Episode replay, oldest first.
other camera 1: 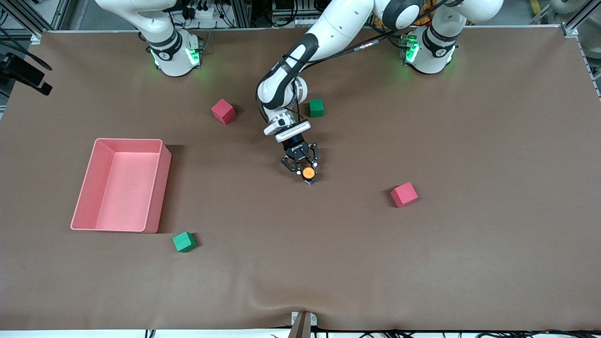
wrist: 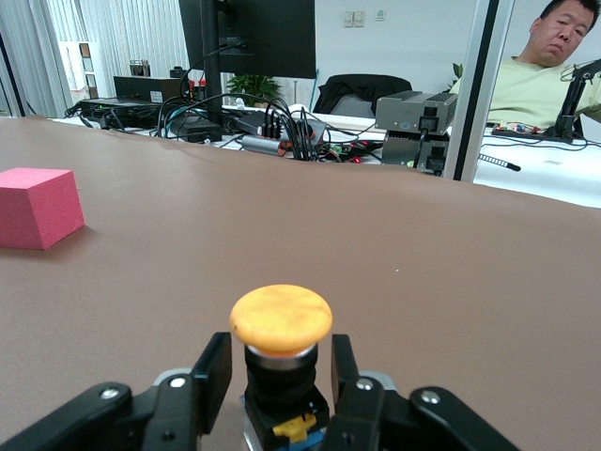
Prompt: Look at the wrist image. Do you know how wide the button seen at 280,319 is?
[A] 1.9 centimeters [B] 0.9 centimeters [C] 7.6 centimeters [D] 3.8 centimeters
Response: [D] 3.8 centimeters

